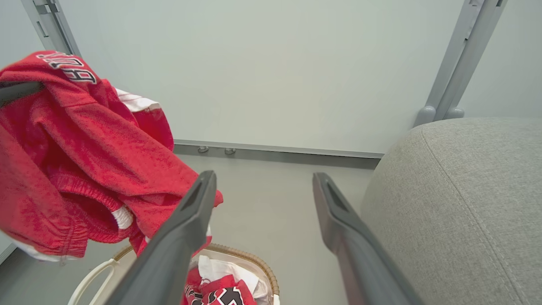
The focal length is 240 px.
A string stretched from the surface at [282, 116] to the basket seen at [255, 258] would measure 42 cm.
A string stretched from the surface at [129, 159] to the surface at [405, 108] would measure 66 cm.
A string stretched from the surface at [329, 143] to the surface at [284, 44] would measure 31 cm.
A string stretched from the surface at [278, 79] to the surface at [236, 175] would measure 33 cm.
